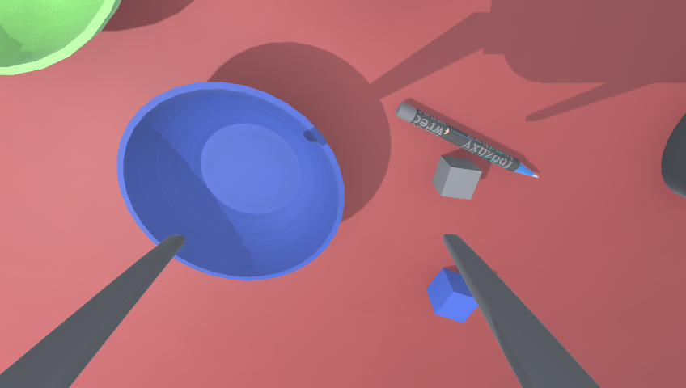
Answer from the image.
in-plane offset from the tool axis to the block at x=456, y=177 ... 7.8 cm to the right and 0.0 cm up
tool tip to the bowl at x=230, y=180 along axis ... 7.6 cm
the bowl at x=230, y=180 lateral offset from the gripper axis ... 5.9 cm to the left
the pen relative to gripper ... 8.2 cm to the right, 2.0 cm up and 7.2 cm forward
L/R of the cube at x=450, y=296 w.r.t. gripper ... Right
